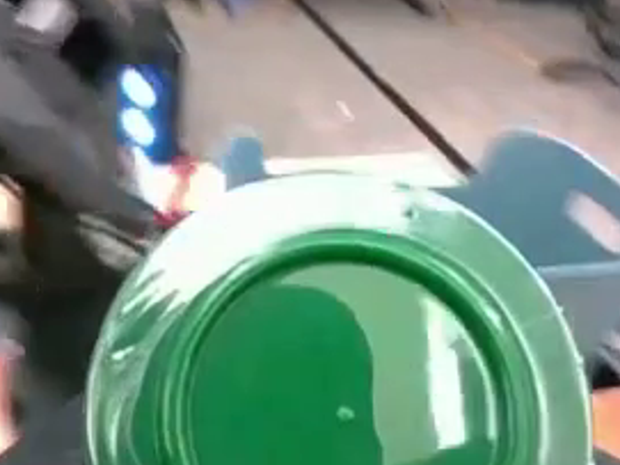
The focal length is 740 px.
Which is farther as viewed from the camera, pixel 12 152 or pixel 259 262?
pixel 12 152

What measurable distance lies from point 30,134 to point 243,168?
1.093ft

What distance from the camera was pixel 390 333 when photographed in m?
0.067

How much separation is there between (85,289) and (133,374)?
0.505 m

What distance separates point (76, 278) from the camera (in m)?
0.544

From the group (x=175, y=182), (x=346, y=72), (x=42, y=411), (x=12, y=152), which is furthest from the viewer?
(x=346, y=72)

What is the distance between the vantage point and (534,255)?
604 mm

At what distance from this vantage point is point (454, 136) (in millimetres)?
3189

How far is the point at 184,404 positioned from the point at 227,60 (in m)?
3.618

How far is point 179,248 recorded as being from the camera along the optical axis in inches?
2.66

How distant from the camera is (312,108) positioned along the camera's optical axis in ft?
10.462

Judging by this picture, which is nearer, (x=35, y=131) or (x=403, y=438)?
(x=403, y=438)

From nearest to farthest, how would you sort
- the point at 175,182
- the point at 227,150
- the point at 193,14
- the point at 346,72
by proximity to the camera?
the point at 227,150 < the point at 175,182 < the point at 346,72 < the point at 193,14

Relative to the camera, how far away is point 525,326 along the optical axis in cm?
6.9

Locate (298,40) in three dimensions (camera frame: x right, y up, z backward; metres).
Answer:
(-0.074, 0.995, -3.961)

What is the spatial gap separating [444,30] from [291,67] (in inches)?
49.80

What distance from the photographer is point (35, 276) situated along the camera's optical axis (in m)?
0.537

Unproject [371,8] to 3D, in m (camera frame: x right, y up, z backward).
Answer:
(0.354, 1.352, -4.677)

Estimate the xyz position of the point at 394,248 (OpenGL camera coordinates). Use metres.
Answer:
(0.007, -0.002, -0.067)

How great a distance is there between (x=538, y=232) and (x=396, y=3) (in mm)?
4486

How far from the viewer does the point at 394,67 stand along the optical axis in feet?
12.509

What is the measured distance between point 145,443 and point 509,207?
58.4 centimetres
